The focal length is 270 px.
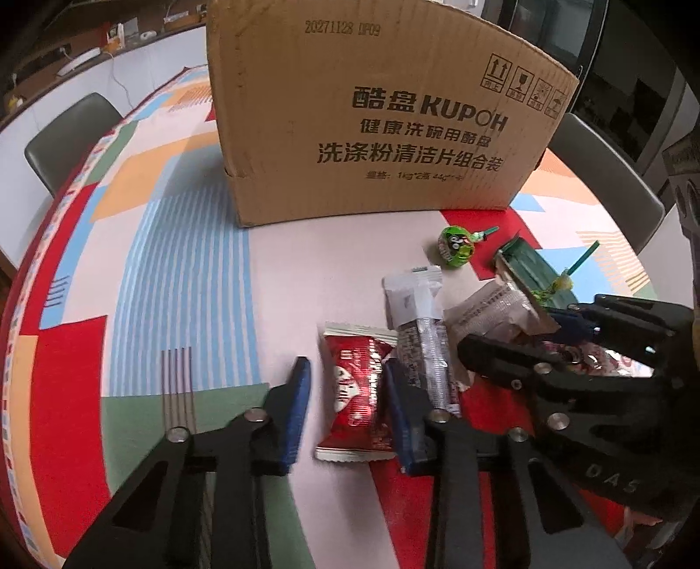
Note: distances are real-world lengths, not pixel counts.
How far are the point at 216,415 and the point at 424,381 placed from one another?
100 mm

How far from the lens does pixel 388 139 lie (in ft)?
0.429

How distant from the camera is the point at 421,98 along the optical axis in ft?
0.355

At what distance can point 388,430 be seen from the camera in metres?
0.107

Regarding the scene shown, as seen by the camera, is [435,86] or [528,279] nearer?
[435,86]

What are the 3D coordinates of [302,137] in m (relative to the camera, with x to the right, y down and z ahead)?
(-0.023, -0.082, 0.119)

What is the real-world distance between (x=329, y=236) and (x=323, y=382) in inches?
3.68

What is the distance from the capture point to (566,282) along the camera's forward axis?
118 millimetres

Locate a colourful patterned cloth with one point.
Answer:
(175, 272)

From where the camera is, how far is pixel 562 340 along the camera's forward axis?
0.107 metres

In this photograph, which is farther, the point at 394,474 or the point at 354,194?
the point at 354,194

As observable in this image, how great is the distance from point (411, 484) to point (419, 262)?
130 millimetres

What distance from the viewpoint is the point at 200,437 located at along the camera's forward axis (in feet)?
0.220

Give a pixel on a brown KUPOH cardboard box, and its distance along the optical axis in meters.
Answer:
(372, 114), 0.115 meters

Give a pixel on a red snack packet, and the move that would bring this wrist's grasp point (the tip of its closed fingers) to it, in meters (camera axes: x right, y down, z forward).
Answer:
(357, 394), offset (0.005, 0.007, -0.020)

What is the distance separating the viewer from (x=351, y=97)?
0.341ft

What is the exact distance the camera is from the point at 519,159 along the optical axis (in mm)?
154

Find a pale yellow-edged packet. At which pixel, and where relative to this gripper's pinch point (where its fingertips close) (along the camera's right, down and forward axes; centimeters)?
(490, 313), offset (7.1, -2.7, -1.1)

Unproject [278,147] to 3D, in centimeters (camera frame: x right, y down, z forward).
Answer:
(-3.5, -7.8, 12.1)

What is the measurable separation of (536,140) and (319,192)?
0.546ft

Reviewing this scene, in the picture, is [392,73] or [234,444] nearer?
[234,444]
